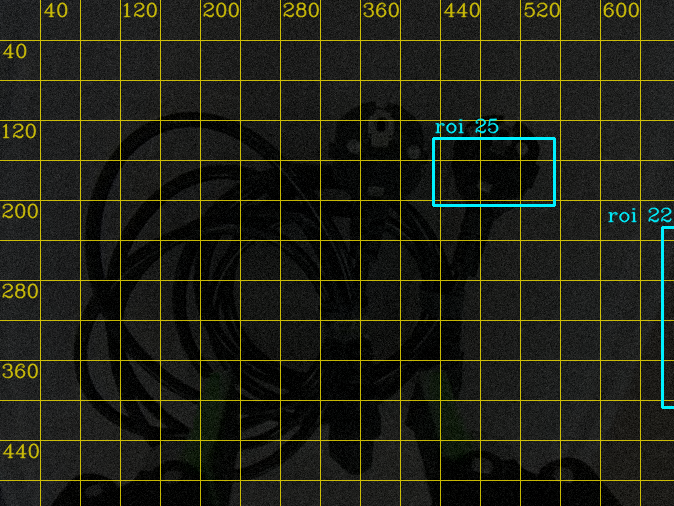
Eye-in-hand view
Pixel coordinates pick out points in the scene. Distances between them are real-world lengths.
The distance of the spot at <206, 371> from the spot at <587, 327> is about 166 millimeters.
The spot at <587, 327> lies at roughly 170 millimeters from the camera.
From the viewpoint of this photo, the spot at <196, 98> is 219 millimeters away.
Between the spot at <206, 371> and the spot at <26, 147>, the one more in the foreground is the spot at <26, 147>.
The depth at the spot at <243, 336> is 240 millimeters.
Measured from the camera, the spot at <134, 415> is 197 millimeters away.
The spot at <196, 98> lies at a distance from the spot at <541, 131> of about 159 millimeters.
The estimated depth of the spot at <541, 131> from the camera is 226 millimeters.
